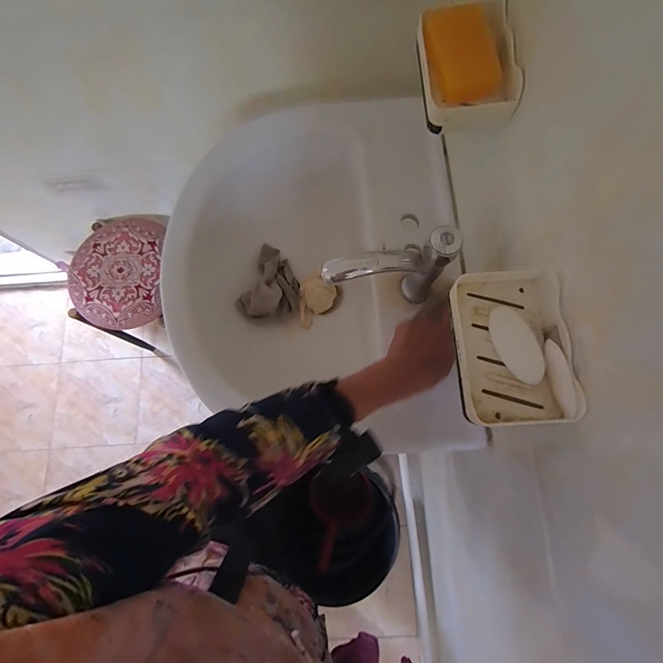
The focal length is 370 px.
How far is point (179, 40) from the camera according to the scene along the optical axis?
0.564 meters

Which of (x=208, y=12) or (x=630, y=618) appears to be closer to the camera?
(x=630, y=618)

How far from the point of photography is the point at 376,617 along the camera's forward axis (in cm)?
113.1

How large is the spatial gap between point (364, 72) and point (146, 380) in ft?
3.908

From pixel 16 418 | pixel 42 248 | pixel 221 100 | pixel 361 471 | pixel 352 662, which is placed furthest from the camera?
pixel 16 418

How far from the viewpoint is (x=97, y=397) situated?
4.310 ft

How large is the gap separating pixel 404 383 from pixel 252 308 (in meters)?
0.317

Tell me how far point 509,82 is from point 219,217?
445 mm

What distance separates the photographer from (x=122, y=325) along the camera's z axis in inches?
35.80

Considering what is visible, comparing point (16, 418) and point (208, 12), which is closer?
point (208, 12)

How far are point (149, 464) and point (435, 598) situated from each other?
33.25 inches

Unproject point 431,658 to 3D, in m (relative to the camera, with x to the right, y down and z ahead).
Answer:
(0.224, 0.736, 0.823)

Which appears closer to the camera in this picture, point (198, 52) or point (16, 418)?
point (198, 52)

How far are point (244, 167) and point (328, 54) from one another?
21.8cm

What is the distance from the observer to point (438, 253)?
0.393 metres

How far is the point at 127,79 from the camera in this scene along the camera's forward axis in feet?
2.031

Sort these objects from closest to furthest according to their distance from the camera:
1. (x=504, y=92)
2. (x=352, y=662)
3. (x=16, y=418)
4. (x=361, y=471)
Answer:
(x=504, y=92)
(x=352, y=662)
(x=361, y=471)
(x=16, y=418)

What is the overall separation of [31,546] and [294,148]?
1.999 ft

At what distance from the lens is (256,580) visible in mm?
423

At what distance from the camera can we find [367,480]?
0.931 meters

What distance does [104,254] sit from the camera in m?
0.943

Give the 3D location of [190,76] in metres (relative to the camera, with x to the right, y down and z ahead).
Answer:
(-0.238, -0.431, 0.619)

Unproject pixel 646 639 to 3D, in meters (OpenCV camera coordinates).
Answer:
(0.290, 0.283, 0.337)
